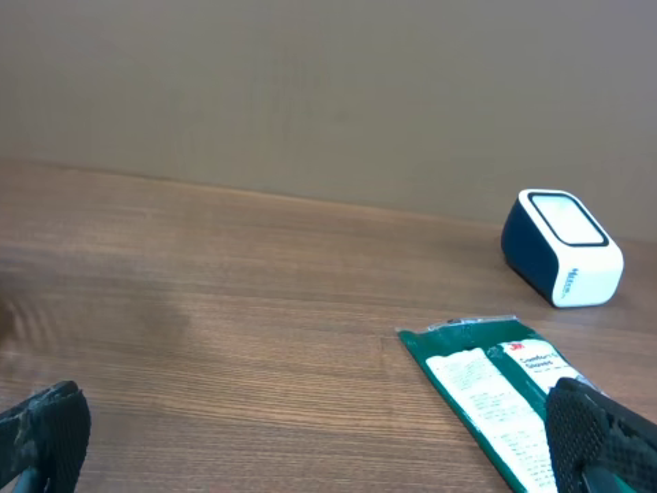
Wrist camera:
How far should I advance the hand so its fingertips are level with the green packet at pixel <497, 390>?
18.1cm
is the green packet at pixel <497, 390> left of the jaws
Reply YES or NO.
NO
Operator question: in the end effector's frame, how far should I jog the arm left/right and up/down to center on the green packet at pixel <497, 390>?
right: 13.4cm, down: 17.1cm
